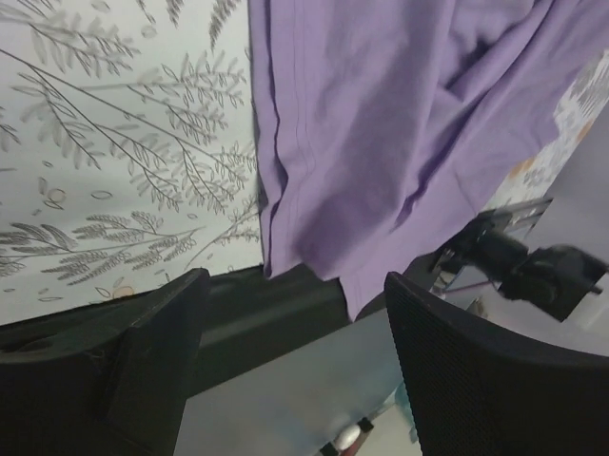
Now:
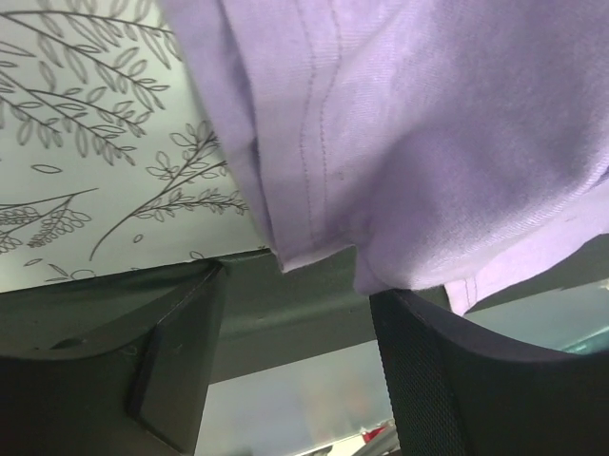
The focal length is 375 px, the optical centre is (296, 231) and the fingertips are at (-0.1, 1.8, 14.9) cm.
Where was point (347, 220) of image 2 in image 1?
[305, 243]
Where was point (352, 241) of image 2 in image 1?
[303, 258]
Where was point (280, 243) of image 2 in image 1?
[272, 258]
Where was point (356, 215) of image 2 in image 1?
[309, 239]
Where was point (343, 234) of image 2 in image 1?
[300, 253]
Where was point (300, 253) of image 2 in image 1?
[279, 265]
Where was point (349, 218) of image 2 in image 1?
[306, 241]
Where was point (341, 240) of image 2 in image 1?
[298, 257]
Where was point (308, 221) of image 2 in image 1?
[285, 245]
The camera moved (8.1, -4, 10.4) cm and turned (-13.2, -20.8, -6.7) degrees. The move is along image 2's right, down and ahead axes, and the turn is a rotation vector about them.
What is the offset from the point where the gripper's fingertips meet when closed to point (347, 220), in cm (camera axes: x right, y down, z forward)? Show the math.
Same point in image 1: (305, 243)
Lens distortion: small
With the camera's turn undone = (305, 243) rotated by (13.2, 20.8, 6.7) degrees = (455, 162)
Parallax in x = 455 - 347 = 108 px
Pixels from centre = 455 - 296 = 159 px
Depth = (focal length * move right - pixels from centre * move ahead) / parallax = (375 * 8.1 - 159 * 10.4) / 108 = (3037.5 - 1653.6) / 108 = 1383.9 / 108 = 12.8 cm
Right of the camera = (x - centre x) * depth / focal length = (347 - 296) * 12.8 / 375 = 1.7 cm
Down from the camera = (y - centre y) * depth / focal length = (220 - 231) * 12.8 / 375 = -0.4 cm
Offset = (right, down, depth) - fingertips = (1.7, -0.4, 12.8) - (-0.1, 1.8, 14.9) = (1.8, -2.2, -2.1) cm
Between the fingers? no
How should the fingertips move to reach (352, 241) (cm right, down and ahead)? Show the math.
Same point in image 1: (303, 258)
Lens distortion: small
With the camera's turn undone = (303, 258) rotated by (13.2, 20.8, 6.7) degrees = (449, 178)
Parallax in x = 449 - 352 = 97 px
Pixels from centre = 449 - 296 = 153 px
Depth = (focal length * move right - pixels from centre * move ahead) / parallax = (375 * 8.1 - 153 * 10.4) / 97 = (3037.5 - 1591.2) / 97 = 1446.3 / 97 = 14.9 cm
Right of the camera = (x - centre x) * depth / focal length = (352 - 296) * 14.9 / 375 = 2.2 cm
Down from the camera = (y - centre y) * depth / focal length = (241 - 231) * 14.9 / 375 = 0.4 cm
Offset = (right, down, depth) - fingertips = (2.2, 0.4, 14.9) - (-0.1, 1.8, 14.9) = (2.3, -1.4, 0.0) cm
Between the fingers? maybe
